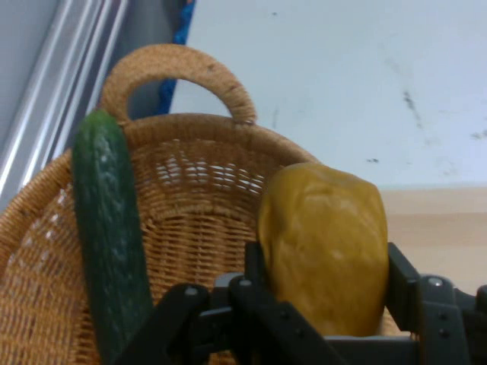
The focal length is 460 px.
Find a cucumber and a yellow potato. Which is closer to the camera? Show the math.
Cucumber: pixel (110, 236), depth ≈ 27.4 cm
Yellow potato: pixel (323, 246), depth ≈ 15.2 cm
Depths: 15.2 < 27.4
Answer: yellow potato
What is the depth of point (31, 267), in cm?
33.2
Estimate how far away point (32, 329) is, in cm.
32.6
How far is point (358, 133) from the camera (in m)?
0.393
